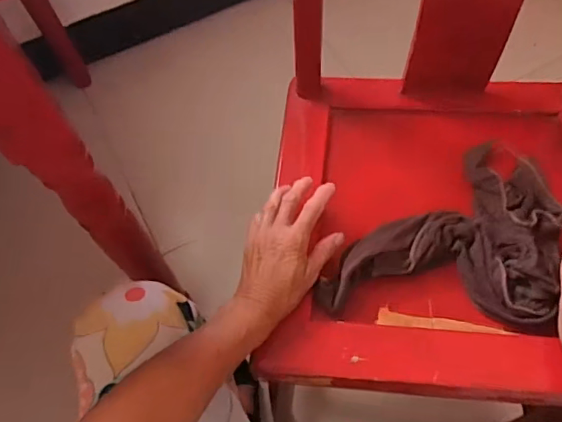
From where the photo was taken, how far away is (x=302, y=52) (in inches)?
24.64

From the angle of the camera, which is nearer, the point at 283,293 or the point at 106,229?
the point at 283,293

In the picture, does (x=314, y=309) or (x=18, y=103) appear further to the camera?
(x=314, y=309)

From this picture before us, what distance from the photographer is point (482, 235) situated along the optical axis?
1.771 feet

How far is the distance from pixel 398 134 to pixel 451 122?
0.075m

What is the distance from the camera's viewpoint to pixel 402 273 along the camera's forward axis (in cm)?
53.1

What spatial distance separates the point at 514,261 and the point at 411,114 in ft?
0.815

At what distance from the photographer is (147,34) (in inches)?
52.86

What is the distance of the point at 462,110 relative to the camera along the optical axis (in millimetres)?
661

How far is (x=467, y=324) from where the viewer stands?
1.708ft

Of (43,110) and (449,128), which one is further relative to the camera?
(449,128)

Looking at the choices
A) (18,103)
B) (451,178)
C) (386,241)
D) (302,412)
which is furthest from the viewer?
(302,412)

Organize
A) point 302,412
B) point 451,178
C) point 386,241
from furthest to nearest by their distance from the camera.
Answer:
point 302,412
point 451,178
point 386,241

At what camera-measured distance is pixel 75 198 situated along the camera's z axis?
1.754 ft

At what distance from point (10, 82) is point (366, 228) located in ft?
1.234

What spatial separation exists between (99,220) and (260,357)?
0.246m

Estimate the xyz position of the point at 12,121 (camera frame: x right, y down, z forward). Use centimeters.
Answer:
(-22.6, -7.5, 42.3)

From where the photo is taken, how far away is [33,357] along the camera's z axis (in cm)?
133.0

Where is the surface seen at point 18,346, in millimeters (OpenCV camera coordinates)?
(-693, 358, 1329)

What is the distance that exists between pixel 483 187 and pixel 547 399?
24.0 centimetres

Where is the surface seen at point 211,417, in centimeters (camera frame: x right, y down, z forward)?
(-7.3, 21.7, 52.9)

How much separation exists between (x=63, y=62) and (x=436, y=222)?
1029 millimetres

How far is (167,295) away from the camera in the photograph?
1.756 feet
